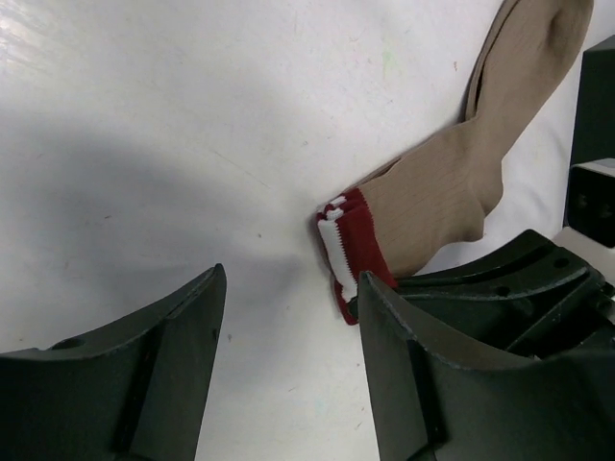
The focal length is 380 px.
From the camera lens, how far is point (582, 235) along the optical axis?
22.2cm

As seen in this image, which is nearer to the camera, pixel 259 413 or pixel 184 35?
pixel 184 35

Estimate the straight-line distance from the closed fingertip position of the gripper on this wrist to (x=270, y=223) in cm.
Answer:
3.8

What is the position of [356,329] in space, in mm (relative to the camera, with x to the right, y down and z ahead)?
(32, 62, 241)

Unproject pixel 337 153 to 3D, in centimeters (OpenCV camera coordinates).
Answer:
(1.6, -4.1, 19.3)

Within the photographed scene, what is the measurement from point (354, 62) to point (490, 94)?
129mm

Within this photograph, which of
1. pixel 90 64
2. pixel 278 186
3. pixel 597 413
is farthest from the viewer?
pixel 278 186

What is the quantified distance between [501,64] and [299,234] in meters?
0.19

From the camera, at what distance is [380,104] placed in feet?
0.66

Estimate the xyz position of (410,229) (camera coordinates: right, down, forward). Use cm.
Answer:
(6.8, -0.3, 24.6)

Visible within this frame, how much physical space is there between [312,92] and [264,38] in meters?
0.03

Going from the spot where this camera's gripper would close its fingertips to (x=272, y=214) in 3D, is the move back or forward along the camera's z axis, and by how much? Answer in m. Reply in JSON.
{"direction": "forward", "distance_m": 0.028}

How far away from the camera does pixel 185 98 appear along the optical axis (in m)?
0.14

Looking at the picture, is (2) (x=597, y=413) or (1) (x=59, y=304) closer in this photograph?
(2) (x=597, y=413)

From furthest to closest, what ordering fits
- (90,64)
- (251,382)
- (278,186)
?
(251,382) > (278,186) > (90,64)

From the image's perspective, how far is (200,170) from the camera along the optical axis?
0.494 feet

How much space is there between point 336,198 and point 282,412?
0.13 meters

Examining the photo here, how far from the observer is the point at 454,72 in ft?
0.77

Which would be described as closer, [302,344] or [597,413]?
[597,413]

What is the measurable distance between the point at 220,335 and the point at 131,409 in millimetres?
108

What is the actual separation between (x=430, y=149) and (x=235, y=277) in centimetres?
14.1

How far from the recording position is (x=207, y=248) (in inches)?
6.36

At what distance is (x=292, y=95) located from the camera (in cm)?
16.7

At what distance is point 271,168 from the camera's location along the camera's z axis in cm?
17.1

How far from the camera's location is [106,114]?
125mm

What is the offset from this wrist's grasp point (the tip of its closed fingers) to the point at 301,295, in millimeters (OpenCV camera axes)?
(3, 16, 54)

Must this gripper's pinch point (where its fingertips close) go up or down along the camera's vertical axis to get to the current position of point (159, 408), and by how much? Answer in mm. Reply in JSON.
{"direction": "down", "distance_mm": 22}
